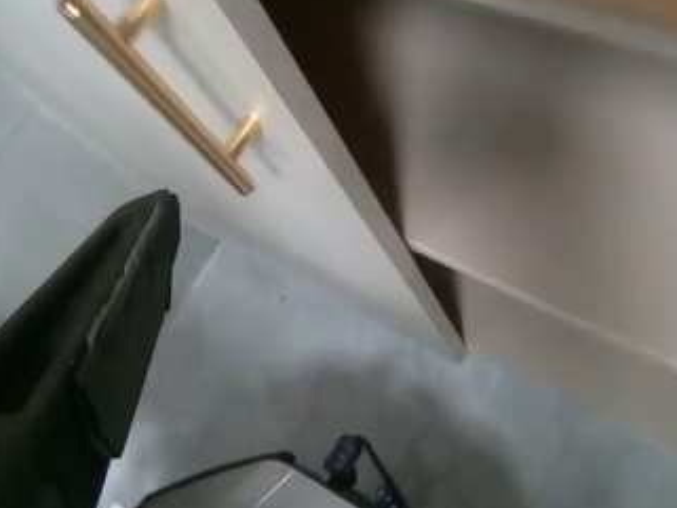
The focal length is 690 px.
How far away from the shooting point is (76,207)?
0.783 meters

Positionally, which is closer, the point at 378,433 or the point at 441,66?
the point at 441,66

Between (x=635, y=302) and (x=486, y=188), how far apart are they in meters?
0.139

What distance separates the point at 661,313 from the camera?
448 mm

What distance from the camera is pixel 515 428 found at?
2.713ft

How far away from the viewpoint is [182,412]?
3.332 feet

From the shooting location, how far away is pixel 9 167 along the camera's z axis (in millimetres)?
698

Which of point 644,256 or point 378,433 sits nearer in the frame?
point 644,256

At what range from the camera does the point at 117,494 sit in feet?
3.362

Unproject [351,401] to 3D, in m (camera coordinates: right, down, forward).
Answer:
(0.019, 0.194, 0.918)

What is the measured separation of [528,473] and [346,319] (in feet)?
1.024

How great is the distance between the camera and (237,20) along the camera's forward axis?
9.98 inches

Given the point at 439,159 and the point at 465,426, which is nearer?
the point at 439,159

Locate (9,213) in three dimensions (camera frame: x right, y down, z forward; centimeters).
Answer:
(-33.1, -4.1, 72.1)

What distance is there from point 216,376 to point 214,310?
9.8 cm

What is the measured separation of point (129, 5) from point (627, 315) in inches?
14.19

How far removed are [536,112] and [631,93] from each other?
72 mm

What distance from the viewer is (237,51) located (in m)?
0.270

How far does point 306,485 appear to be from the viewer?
2.164 feet

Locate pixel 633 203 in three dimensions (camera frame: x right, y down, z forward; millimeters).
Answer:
(214, -37, 480)

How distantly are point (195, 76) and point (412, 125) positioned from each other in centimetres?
26.5
